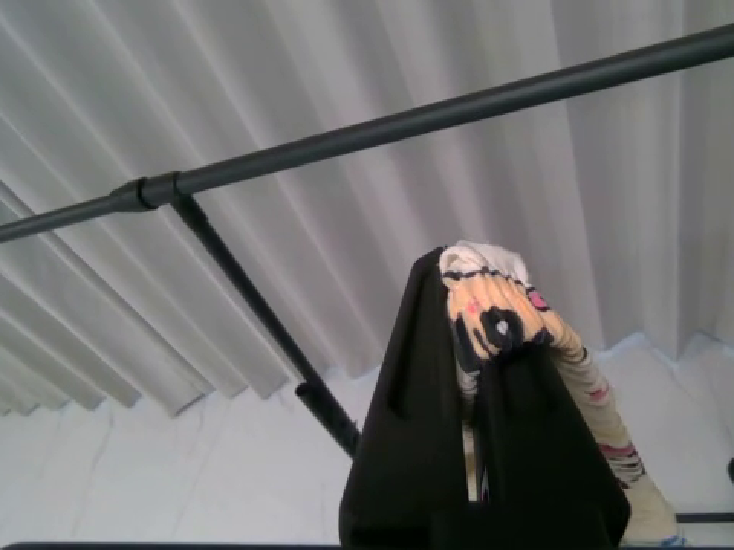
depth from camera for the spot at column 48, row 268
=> 5.2 ft.
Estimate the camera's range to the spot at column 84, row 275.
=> 5.2 ft.
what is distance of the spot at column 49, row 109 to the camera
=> 3.9 ft.
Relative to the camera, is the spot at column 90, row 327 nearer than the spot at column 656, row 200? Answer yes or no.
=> No.
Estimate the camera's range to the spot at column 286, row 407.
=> 5.8 ft.
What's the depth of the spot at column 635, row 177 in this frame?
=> 3.5 ft.
